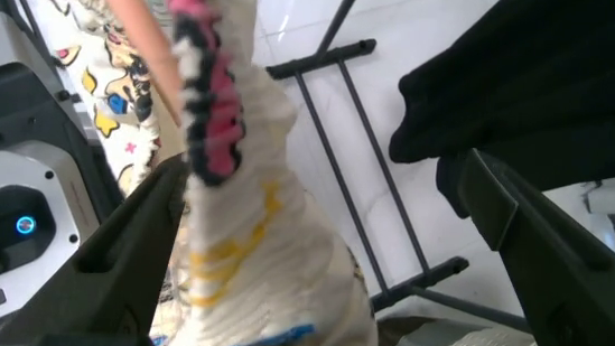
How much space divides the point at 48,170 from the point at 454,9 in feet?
4.31

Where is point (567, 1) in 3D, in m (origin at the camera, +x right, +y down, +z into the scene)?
(0.288, -0.190, 0.400)

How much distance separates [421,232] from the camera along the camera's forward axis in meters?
1.10

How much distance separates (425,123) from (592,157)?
0.39m

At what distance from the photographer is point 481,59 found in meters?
0.53

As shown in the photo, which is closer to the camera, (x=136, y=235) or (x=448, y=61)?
(x=136, y=235)

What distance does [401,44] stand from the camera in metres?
1.18

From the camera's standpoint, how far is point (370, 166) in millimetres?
1093

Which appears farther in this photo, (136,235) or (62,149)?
(62,149)

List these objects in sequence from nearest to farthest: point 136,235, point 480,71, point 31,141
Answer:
point 136,235, point 31,141, point 480,71

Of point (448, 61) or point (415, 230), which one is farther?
point (415, 230)

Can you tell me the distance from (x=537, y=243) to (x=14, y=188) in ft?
1.26

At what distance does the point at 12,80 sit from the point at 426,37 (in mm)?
1168

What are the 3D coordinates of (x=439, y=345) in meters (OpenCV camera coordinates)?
(0.265, 0.346, 0.730)

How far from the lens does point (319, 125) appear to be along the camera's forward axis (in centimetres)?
106.8

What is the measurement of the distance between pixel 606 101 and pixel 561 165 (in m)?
0.05

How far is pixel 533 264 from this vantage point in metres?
0.10

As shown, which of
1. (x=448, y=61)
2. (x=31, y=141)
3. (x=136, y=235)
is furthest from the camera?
(x=448, y=61)

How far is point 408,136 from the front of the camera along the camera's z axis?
0.69 meters

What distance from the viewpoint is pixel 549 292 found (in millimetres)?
93

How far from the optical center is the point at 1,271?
1.000 ft

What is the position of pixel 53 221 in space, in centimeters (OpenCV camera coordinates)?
(-22.2, 4.2, 30.9)

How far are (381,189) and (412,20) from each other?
1.915 feet
